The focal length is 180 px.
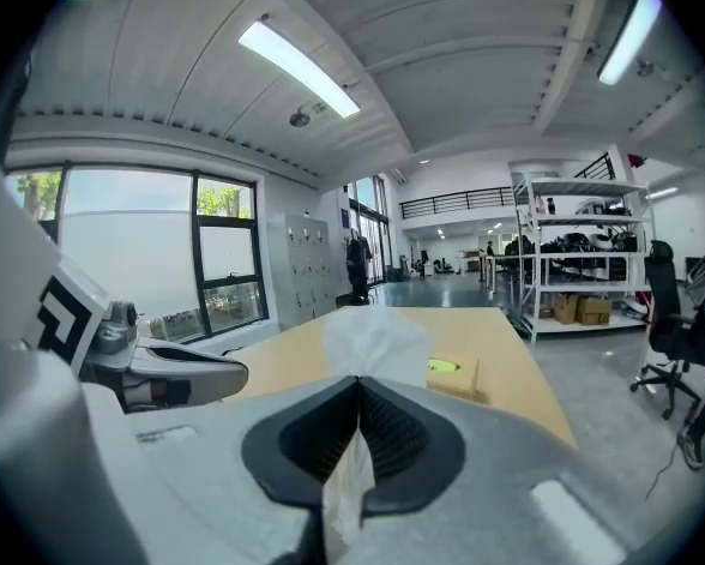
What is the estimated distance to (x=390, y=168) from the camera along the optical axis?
2.611 meters

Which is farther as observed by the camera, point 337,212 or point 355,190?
point 355,190

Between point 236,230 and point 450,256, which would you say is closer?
point 236,230

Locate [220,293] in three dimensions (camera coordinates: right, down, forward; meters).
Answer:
(-1.723, 0.130, 2.078)

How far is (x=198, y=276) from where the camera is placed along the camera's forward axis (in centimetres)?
180.7

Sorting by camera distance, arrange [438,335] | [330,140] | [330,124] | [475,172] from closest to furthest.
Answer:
[438,335] < [330,124] < [330,140] < [475,172]

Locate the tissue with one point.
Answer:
[365,338]

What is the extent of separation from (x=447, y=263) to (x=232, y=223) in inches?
195.67

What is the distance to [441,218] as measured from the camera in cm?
442.4

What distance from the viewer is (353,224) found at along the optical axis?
446.4cm

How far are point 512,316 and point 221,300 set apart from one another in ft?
12.893

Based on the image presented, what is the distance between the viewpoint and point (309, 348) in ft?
2.158

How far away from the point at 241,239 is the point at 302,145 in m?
1.558

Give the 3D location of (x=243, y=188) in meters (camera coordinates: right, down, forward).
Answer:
(-1.621, -1.396, 2.336)

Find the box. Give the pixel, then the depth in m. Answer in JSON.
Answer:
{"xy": [455, 376], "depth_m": 0.264}

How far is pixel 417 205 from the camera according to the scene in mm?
4696

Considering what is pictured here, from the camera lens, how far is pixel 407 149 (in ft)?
7.129

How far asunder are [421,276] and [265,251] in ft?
13.569

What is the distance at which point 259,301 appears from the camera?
258.1 cm
